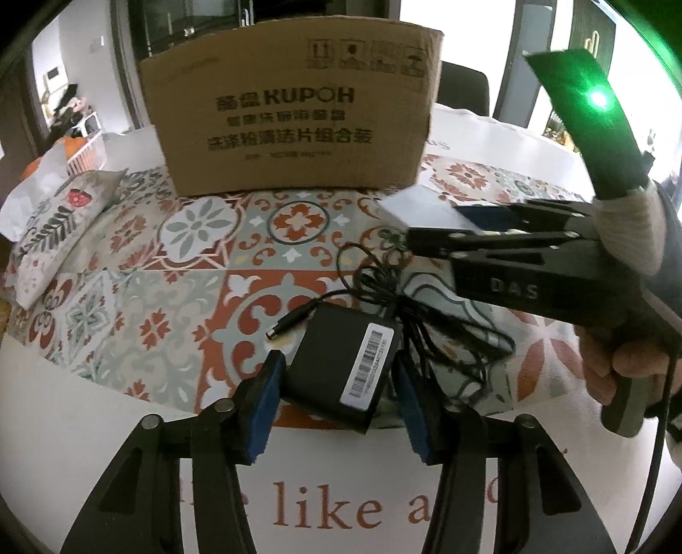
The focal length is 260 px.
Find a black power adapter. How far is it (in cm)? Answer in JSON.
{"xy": [343, 370], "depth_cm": 10.5}
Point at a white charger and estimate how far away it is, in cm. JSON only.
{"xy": [422, 209], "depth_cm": 17.6}
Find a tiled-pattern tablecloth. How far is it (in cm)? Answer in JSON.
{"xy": [170, 272], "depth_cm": 17.1}
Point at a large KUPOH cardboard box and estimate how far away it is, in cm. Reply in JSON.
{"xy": [294, 115], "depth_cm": 16.1}
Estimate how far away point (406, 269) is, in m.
0.174
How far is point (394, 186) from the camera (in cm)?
21.6
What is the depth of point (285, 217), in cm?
20.3
